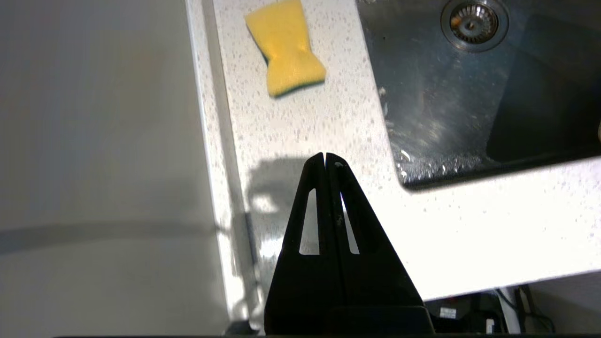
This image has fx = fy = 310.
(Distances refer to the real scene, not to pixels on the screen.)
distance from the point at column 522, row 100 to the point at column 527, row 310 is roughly 70.7 cm
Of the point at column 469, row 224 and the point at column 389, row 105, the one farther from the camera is the point at column 389, row 105.
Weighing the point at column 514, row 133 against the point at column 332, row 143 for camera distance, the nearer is the point at column 332, row 143.
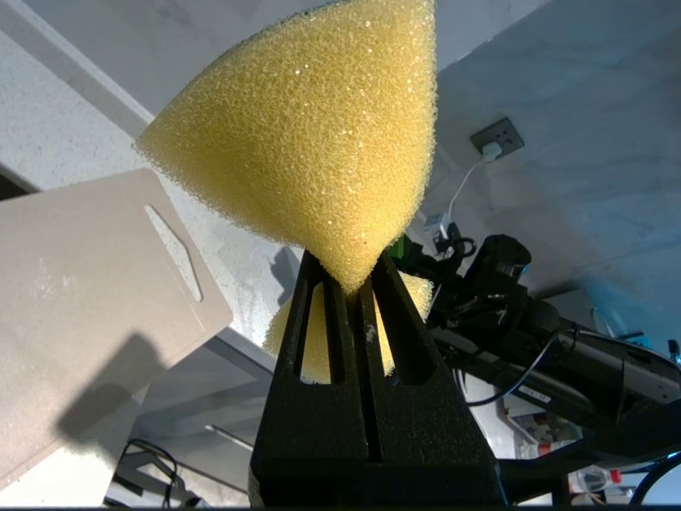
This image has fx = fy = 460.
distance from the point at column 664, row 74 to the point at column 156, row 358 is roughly 103.0 cm
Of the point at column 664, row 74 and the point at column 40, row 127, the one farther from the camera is the point at column 664, row 74.
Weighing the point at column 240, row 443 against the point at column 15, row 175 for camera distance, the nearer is the point at column 15, row 175.
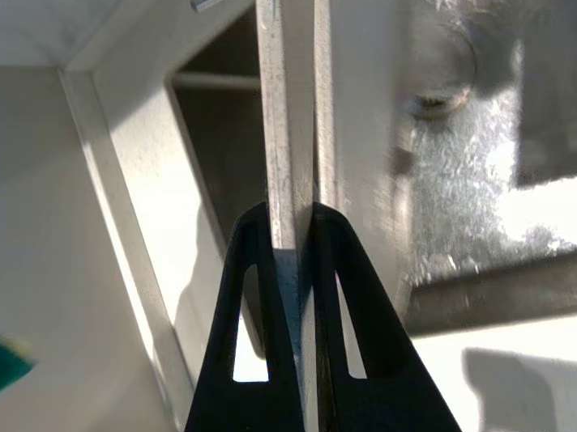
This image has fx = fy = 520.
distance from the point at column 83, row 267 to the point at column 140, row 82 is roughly 29.5 cm
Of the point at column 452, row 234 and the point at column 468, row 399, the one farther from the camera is the point at column 452, row 234.
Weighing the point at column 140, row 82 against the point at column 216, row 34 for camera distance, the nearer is the point at column 216, row 34.
